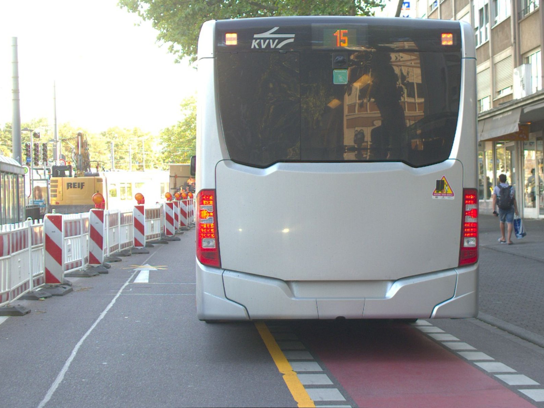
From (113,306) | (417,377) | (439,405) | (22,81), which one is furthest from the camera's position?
(22,81)

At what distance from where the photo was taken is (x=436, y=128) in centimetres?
991

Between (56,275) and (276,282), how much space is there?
26.6 feet

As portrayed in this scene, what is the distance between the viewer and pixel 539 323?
1343 centimetres

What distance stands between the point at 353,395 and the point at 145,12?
91.1 ft

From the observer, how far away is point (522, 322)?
44.2 feet

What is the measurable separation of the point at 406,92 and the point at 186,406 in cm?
332

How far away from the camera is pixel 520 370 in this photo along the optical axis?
9.97m

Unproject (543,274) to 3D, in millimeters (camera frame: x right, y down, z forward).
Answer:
(4650, 1199, 20033)

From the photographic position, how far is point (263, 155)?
9849 mm

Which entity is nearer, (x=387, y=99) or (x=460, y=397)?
(x=460, y=397)

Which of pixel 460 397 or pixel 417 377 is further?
pixel 417 377

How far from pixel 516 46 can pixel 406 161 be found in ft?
113

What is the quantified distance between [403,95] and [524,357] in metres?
2.78

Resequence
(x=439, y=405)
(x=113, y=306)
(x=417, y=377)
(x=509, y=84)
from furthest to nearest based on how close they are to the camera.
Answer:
(x=509, y=84), (x=113, y=306), (x=417, y=377), (x=439, y=405)

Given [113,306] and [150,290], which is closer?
[113,306]

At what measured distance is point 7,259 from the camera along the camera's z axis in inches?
541

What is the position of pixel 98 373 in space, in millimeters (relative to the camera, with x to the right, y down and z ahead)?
(-1445, 1405, 9718)

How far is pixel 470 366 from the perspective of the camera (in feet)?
33.8

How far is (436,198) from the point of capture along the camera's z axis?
32.4ft

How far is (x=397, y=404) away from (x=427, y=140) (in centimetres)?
252

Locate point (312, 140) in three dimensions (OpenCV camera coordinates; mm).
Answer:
(339, -535, 9839)

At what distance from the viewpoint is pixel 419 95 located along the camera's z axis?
389 inches
